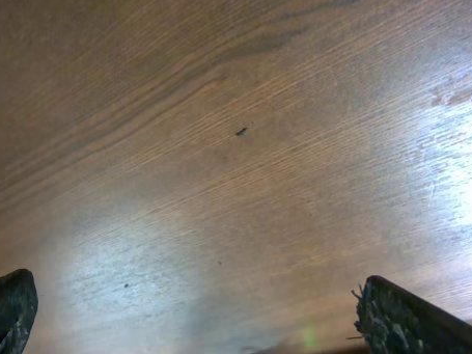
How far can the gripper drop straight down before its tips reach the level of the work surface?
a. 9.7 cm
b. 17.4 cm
b. 17.4 cm

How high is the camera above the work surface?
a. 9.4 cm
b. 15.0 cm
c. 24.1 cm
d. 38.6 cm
c. 24.1 cm

